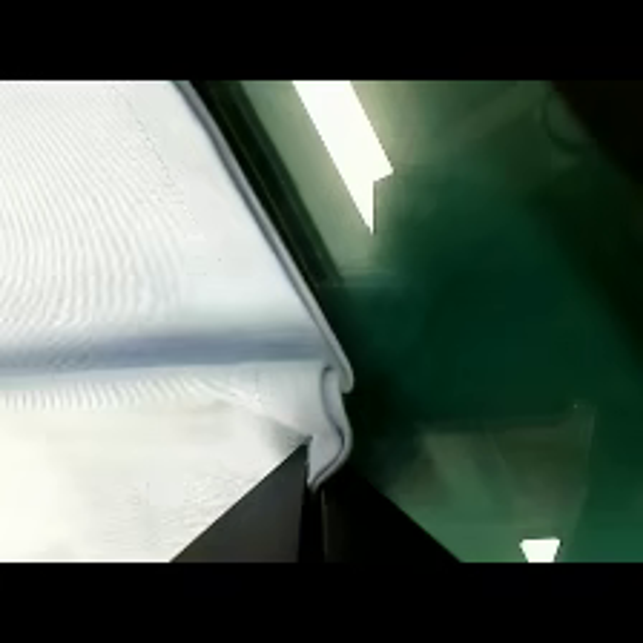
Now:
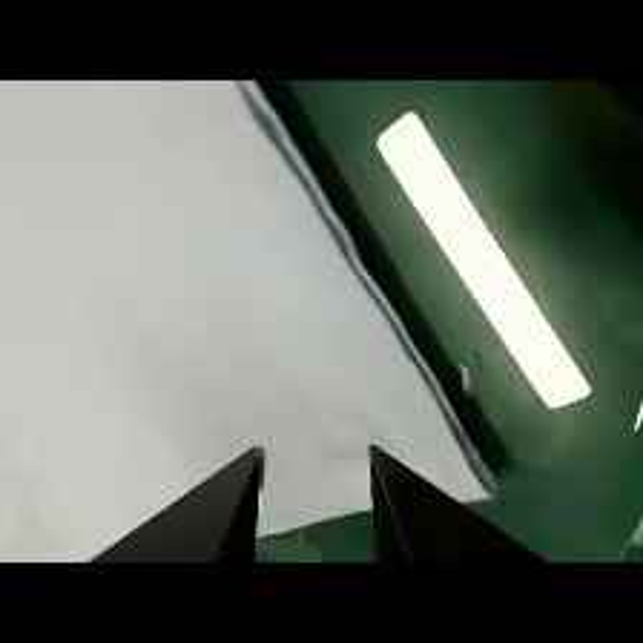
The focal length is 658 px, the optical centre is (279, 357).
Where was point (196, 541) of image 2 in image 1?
on the gripper
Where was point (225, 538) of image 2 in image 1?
on the gripper
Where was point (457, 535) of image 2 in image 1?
on the gripper
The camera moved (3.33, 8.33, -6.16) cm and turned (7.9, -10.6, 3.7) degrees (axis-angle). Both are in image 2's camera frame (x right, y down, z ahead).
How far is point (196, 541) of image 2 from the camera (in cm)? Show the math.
Same point in image 1: it moves with the camera, so can't triangulate
Depth by eye ≈ 11.4 cm
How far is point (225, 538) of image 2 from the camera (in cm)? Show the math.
Same point in image 1: it moves with the camera, so can't triangulate
Depth by eye ≈ 12.5 cm
